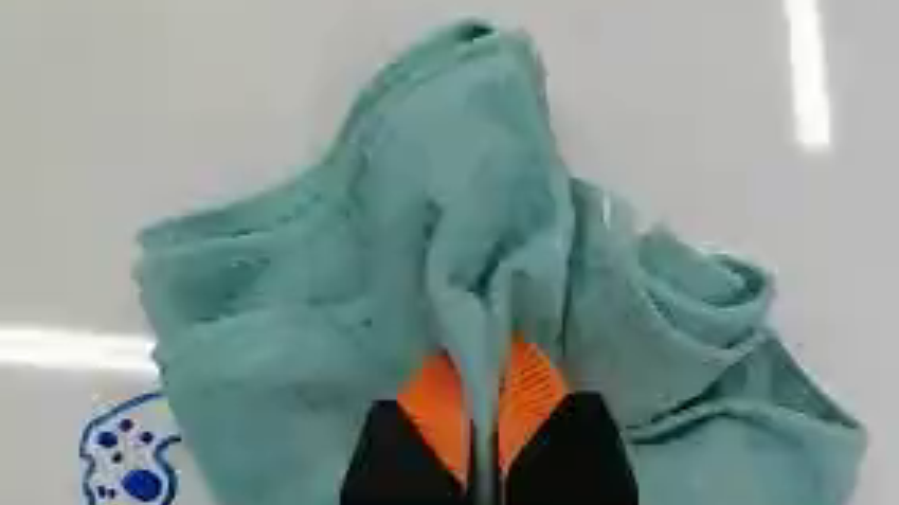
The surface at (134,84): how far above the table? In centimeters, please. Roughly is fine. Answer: 0
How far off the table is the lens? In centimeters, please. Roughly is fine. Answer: 23
